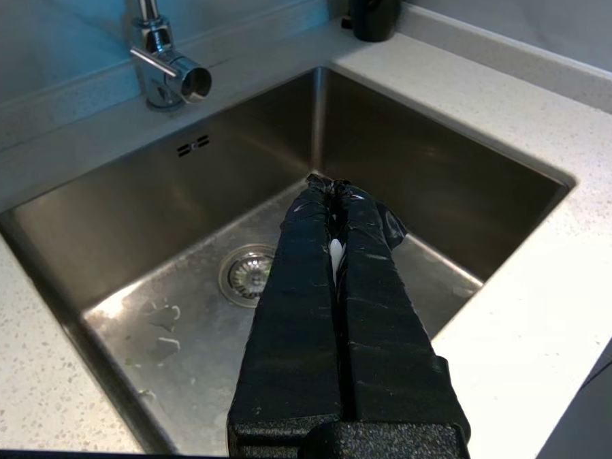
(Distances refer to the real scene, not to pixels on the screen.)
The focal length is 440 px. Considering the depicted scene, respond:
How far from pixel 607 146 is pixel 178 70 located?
511 millimetres

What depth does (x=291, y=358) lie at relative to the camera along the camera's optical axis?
7.9cm

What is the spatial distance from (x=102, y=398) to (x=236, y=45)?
1.729 ft

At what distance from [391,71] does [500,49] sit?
0.513 ft

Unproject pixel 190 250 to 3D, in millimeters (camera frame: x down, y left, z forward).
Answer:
(33, 179, 677)

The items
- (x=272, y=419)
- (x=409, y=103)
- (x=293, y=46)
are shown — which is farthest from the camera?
(x=293, y=46)

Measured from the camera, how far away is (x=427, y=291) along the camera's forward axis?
25.59 inches

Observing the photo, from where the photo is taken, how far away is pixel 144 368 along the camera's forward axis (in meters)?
0.55

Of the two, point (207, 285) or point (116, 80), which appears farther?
point (207, 285)

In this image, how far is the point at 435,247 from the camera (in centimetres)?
69.1

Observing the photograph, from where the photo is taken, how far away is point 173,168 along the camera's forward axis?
1.906 ft

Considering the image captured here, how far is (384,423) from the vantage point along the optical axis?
6.8 cm

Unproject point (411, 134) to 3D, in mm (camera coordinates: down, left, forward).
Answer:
(-132, -147, 630)

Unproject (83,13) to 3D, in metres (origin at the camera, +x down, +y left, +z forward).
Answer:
(-0.247, 0.255, 0.497)

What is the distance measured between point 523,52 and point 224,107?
0.42m

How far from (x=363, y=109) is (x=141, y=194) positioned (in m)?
0.34

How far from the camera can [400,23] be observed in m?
0.74

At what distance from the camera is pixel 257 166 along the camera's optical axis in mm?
695

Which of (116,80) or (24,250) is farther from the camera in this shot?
(116,80)

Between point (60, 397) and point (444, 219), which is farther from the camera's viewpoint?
point (444, 219)

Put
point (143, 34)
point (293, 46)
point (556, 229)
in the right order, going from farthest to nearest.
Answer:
point (293, 46) → point (143, 34) → point (556, 229)

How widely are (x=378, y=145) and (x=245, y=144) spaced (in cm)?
20.2

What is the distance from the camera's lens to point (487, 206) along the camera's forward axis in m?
0.59
